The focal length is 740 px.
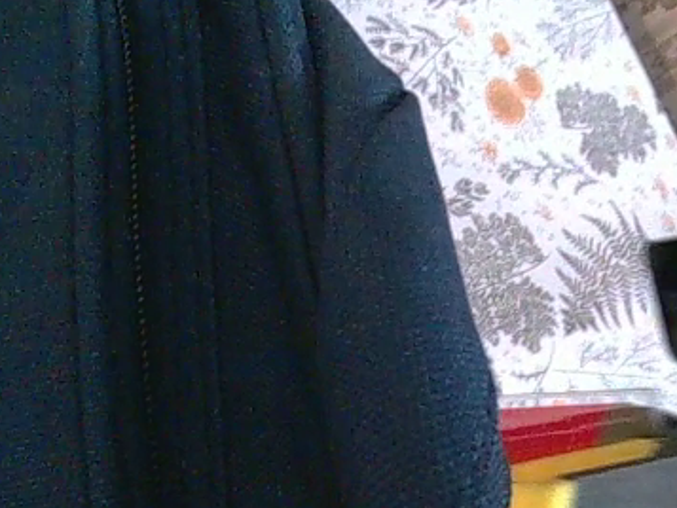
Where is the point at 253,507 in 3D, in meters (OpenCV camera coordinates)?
(-0.011, 0.033, 0.096)

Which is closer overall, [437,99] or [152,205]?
[152,205]

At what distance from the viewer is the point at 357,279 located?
0.082m

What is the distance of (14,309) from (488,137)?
0.504 m

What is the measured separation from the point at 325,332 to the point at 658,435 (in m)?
0.155

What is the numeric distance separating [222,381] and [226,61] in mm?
45

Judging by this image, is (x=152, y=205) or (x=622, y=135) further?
(x=622, y=135)

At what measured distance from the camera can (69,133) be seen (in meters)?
0.105

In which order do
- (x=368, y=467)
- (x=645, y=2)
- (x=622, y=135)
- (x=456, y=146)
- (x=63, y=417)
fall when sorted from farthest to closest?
(x=645, y=2) → (x=622, y=135) → (x=456, y=146) → (x=63, y=417) → (x=368, y=467)

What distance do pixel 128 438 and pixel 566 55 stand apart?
637 millimetres

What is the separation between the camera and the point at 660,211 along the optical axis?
2.129ft

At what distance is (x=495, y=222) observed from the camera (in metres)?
0.540

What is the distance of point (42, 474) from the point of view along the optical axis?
9.3 cm

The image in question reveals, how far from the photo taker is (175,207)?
0.348 ft

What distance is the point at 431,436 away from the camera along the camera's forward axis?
7.1 cm

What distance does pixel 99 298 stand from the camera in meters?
0.099

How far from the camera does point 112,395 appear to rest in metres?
0.097

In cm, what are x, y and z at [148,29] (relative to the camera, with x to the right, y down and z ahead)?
(-2.7, -3.2, 11.2)

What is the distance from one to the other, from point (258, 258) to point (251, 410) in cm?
2.0

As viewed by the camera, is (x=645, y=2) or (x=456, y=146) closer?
(x=456, y=146)

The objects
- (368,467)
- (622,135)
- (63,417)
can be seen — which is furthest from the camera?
(622,135)

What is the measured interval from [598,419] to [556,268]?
342 mm

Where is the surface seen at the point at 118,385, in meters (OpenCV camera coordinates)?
(-0.029, 0.017, 0.098)
